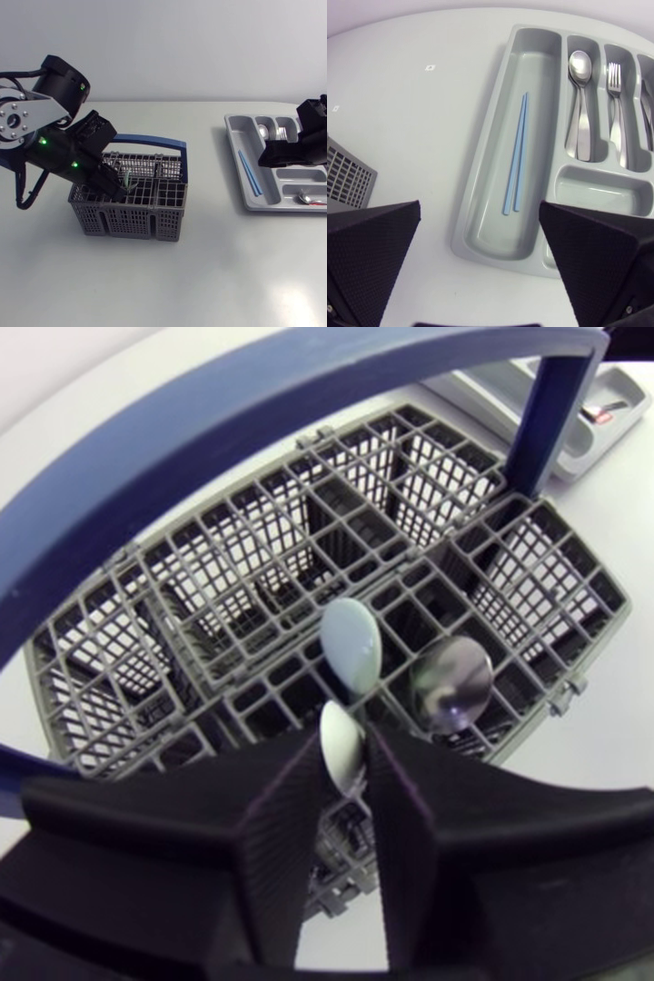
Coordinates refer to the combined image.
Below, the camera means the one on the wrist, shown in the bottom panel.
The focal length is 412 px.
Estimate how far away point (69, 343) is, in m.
0.35
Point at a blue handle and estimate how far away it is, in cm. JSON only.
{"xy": [151, 436], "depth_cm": 4.2}
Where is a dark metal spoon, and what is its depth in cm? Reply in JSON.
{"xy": [451, 676], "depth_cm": 11.6}
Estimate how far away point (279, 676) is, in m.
0.13
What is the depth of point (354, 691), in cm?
12.0
